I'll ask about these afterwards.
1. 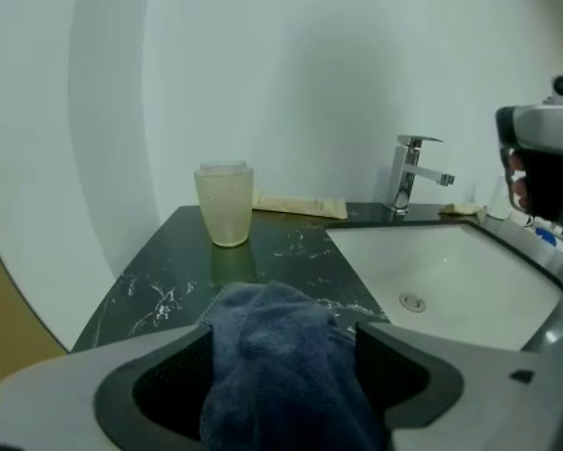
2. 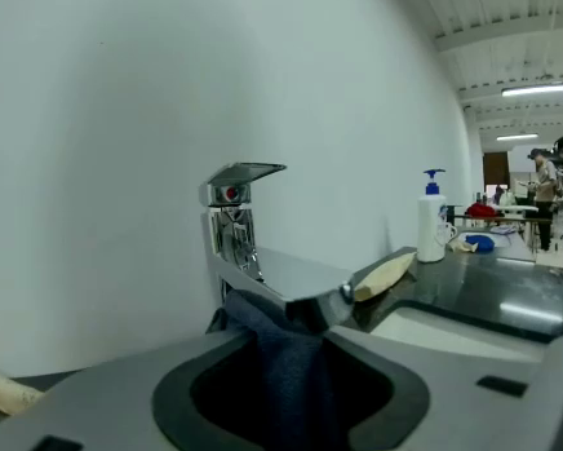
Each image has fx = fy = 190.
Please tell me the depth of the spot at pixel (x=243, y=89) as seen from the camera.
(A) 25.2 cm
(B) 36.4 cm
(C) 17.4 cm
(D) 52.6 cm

A

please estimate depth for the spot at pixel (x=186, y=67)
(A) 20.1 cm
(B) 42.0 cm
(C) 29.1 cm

A

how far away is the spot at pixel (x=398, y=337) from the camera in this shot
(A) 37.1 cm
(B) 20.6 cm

B

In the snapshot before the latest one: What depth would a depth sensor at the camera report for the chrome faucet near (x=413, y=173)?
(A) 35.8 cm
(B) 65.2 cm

A

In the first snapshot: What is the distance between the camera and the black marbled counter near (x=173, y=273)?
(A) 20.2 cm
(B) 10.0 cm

A

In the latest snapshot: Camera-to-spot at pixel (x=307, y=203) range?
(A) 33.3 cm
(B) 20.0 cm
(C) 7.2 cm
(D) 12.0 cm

A

